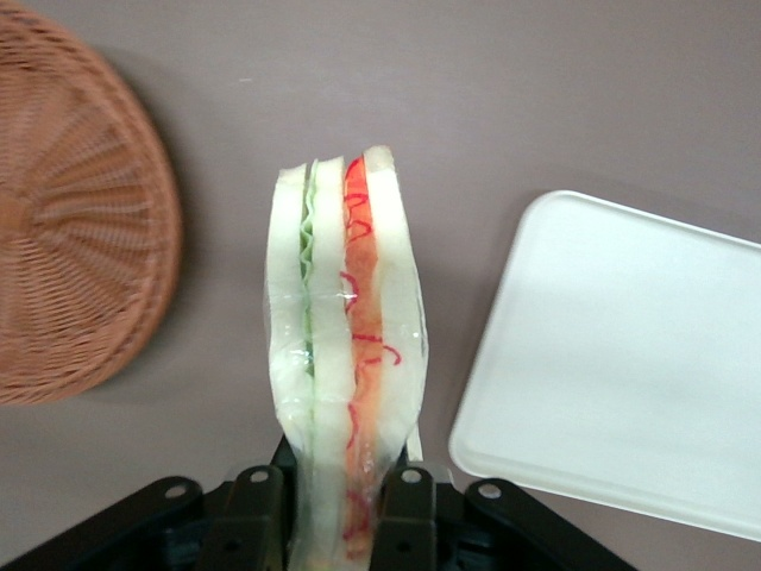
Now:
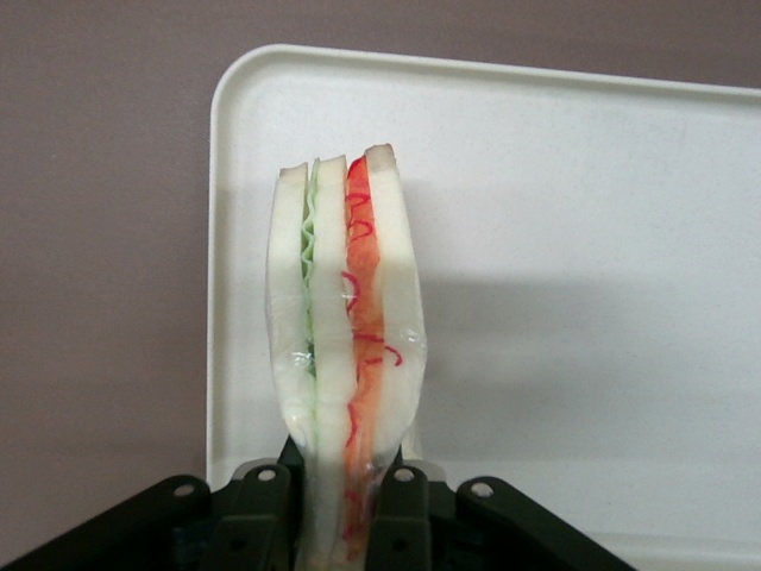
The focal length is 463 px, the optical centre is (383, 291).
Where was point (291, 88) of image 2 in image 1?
[567, 209]
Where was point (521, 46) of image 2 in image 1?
[703, 210]
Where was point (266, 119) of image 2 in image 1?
[547, 223]
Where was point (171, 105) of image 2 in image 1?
[493, 204]
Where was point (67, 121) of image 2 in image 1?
[430, 202]
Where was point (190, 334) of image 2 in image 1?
[464, 338]
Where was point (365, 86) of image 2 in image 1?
[609, 215]
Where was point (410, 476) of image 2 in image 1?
on the gripper
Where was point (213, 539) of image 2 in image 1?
on the gripper
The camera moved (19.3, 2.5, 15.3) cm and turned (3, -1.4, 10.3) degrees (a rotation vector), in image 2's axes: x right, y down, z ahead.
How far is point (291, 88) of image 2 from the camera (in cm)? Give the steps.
Match in image 1: (567, 209)
Lens distortion: small
Without the rotation = (567, 209) rotated by (-3, 1.4, -10.3) degrees = (563, 201)
Parallax in x = 563 - 291 = 272 px
Pixels from centre = 563 - 383 = 180 px
Depth = (focal length × move right - pixels from centre × move ahead) / parallax = (463 × 19.3 - 180 × 15.3) / 272 = (8935.9 - 2754) / 272 = 6181.9 / 272 = 22.7 cm
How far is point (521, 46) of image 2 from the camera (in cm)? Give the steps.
Match in image 1: (703, 210)
Lens distortion: small
Without the rotation = (703, 210) rotated by (-3, 1.4, -10.3) degrees = (699, 176)
Parallax in x = 699 - 521 = 178 px
Pixels from centre = 699 - 383 = 316 px
Depth = (focal length × move right - pixels from centre × move ahead) / parallax = (463 × 19.3 - 316 × 15.3) / 178 = (8935.9 - 4834.8) / 178 = 4101.1 / 178 = 23.0 cm
